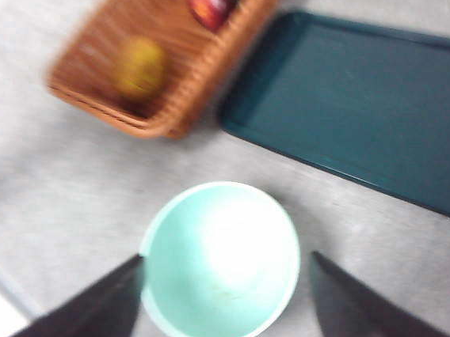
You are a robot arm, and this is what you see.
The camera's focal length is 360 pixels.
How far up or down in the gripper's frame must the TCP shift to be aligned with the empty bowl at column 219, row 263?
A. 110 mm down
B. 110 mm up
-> A. 110 mm down
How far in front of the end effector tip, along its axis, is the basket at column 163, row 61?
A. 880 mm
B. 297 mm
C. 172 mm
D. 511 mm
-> B. 297 mm
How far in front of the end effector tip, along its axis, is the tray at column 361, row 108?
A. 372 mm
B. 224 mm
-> B. 224 mm
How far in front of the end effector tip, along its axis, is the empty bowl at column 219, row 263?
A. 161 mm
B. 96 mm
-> A. 161 mm
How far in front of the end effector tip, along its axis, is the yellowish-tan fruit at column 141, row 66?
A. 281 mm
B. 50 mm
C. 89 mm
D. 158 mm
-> A. 281 mm
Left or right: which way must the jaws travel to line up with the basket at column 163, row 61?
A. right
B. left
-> B. left
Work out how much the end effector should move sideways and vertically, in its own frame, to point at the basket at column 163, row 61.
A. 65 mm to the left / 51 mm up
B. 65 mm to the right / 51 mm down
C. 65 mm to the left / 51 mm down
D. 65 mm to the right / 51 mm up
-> A. 65 mm to the left / 51 mm up
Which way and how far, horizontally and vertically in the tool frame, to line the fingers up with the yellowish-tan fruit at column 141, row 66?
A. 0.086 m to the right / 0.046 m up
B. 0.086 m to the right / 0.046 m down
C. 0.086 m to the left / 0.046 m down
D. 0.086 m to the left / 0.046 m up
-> D. 0.086 m to the left / 0.046 m up
